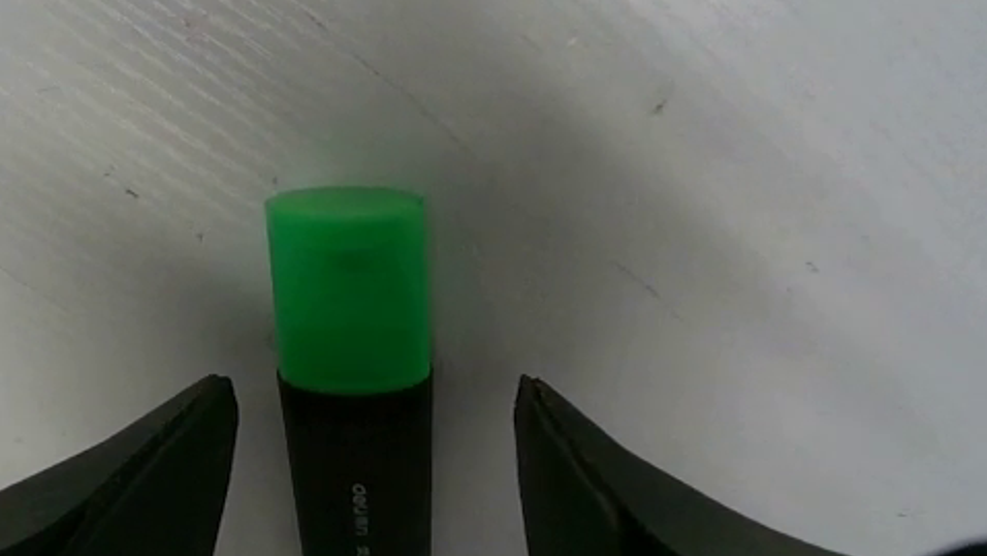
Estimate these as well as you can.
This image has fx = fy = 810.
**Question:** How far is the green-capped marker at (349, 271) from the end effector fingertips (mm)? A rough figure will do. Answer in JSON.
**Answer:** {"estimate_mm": 29}

